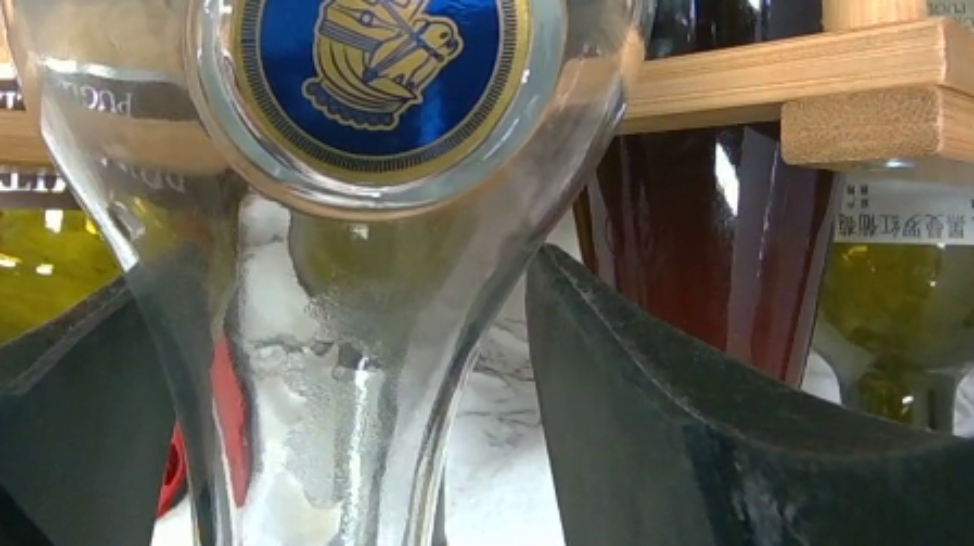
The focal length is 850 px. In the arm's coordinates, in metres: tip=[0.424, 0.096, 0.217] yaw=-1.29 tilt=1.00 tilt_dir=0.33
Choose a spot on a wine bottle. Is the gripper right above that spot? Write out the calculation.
Wine bottle: pixel (697, 222)
Where the gripper would land: (355, 265)
Offset right in the picture ≈ 0.069 m
Offset up in the picture ≈ 0.008 m
Picture right, in the arm's axes = (cos(yaw), sin(yaw)) = (cos(-1.29), sin(-1.29)) = (0.277, -0.961)
Picture up, in the arm's axes = (-sin(yaw), cos(yaw)) = (0.961, 0.277)
Move = offset right * picture right + offset up * picture up = 0.069 * (0.277, -0.961) + 0.008 * (0.961, 0.277) = (0.027, -0.064) m
New position = tip + move = (0.424, 0.096) + (0.027, -0.064) = (0.451, 0.032) m
Distance to move = sqrt(0.027^2 + (-0.064)^2) = 0.069 m
Lined up (within 0.02 m)? 0.069 >= 0.02, so no
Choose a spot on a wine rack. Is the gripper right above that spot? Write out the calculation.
Wine rack: pixel (886, 92)
Where the gripper would land: (355, 265)
Offset right in the picture ≈ 0.072 m
Offset up in the picture ≈ 0.020 m
Picture right, in the arm's axes = (cos(yaw), sin(yaw)) = (cos(-1.29), sin(-1.29)) = (0.277, -0.961)
Picture up, in the arm's axes = (-sin(yaw), cos(yaw)) = (0.961, 0.277)
Move = offset right * picture right + offset up * picture up = 0.072 * (0.277, -0.961) + 0.020 * (0.961, 0.277) = (0.039, -0.064) m
New position = tip + move = (0.424, 0.096) + (0.039, -0.064) = (0.463, 0.032) m
Distance to move = sqrt(0.039^2 + (-0.064)^2) = 0.075 m
Lined up (within 0.02 m)? 0.075 >= 0.02, so no
